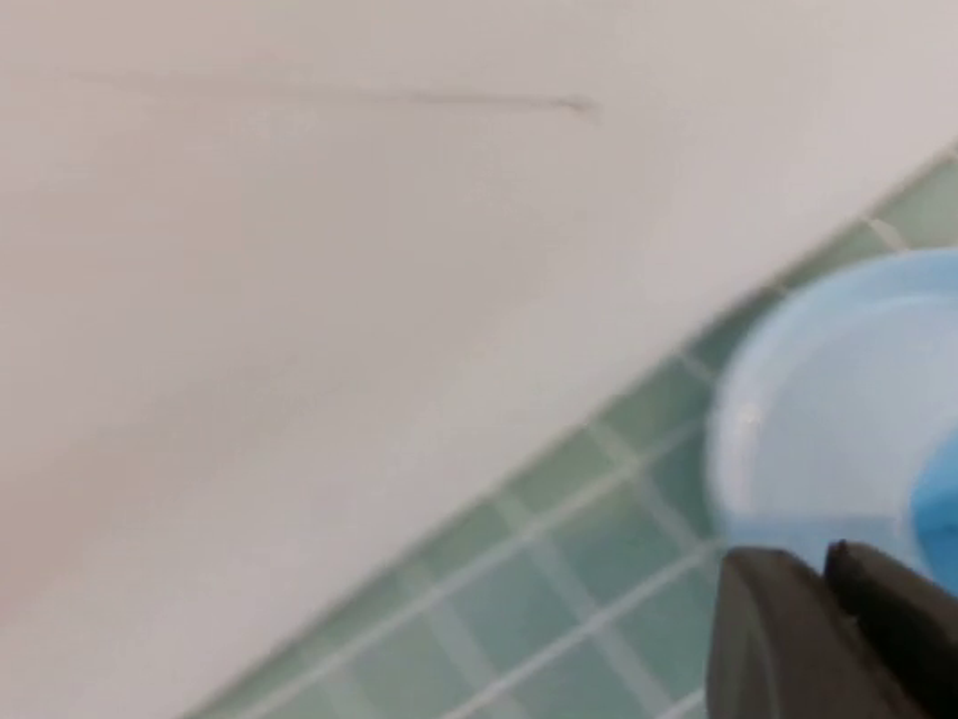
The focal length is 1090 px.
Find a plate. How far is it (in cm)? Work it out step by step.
Location: (818, 427)
Opposite edges: (833, 274), (833, 539)
Apparent size = 539 − 274 = 265 px
Real size ≈ 10.6 cm
Distance = focal length × real size ÷ apparent size = 1090 × 10.6 ÷ 265 = 43.6 cm
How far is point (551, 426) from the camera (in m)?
0.445
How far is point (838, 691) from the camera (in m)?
0.084
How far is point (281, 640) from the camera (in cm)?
44.3
